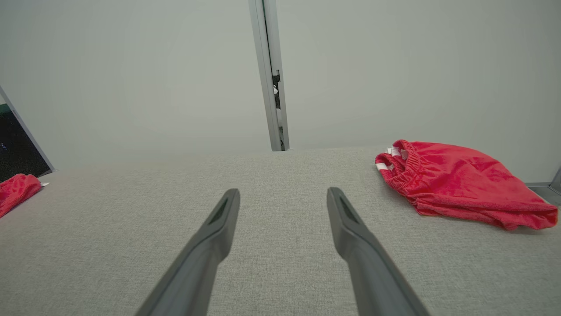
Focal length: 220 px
**Question:** Does pixel (380,45) appear closer to the camera than pixel (489,259) in this picture?
**Answer:** Nope

**Question:** Roughly how far is pixel (165,261) from pixel (328,36) in the actual scene?
**Answer:** 64.3cm

**Question:** How far off is pixel (165,261) from whoever took this picture?
**Answer:** 23.2cm

